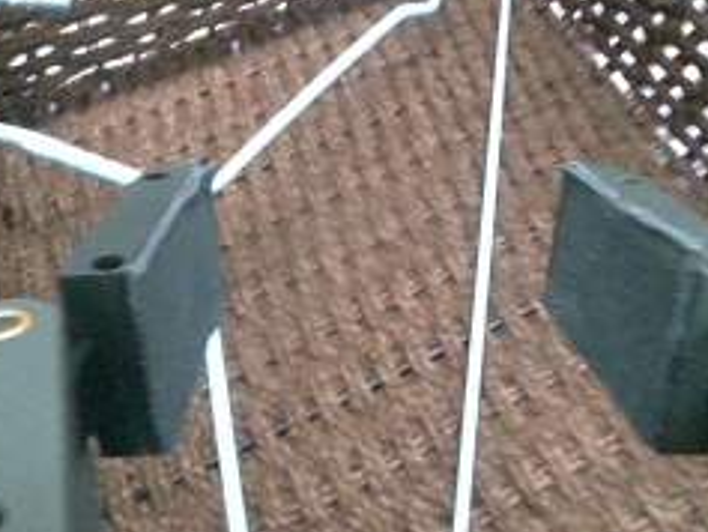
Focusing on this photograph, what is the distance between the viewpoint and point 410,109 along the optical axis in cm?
27.2

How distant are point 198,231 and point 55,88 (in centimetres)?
21.6

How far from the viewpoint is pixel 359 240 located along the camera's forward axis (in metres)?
0.242

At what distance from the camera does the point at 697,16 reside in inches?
8.82

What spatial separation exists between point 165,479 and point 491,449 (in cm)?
10.3

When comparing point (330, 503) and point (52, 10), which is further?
point (52, 10)

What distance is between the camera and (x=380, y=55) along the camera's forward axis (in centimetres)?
28.7

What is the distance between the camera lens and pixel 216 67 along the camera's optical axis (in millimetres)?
286

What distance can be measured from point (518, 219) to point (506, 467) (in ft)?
0.304

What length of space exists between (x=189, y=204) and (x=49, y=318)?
28 mm

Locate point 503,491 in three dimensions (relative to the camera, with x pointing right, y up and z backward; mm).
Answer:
(46, -69, -198)

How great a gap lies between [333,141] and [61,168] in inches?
4.37

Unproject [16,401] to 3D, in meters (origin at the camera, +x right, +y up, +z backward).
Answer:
(-0.033, -0.013, -0.062)

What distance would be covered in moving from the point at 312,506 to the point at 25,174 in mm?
175

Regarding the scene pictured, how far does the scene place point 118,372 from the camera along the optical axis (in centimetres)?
7.8

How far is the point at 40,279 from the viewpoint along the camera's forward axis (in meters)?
0.235

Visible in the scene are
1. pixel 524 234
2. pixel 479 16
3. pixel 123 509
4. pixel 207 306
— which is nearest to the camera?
pixel 207 306

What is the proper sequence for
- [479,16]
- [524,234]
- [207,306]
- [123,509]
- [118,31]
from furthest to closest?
[479,16] → [118,31] → [524,234] → [123,509] → [207,306]

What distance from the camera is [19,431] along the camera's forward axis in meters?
0.058

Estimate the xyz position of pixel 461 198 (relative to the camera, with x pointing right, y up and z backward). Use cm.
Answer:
(4.1, 2.6, -25.0)

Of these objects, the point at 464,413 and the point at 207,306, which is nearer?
the point at 207,306

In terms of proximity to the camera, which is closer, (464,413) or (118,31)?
(464,413)

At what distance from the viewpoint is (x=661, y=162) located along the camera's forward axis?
256 mm
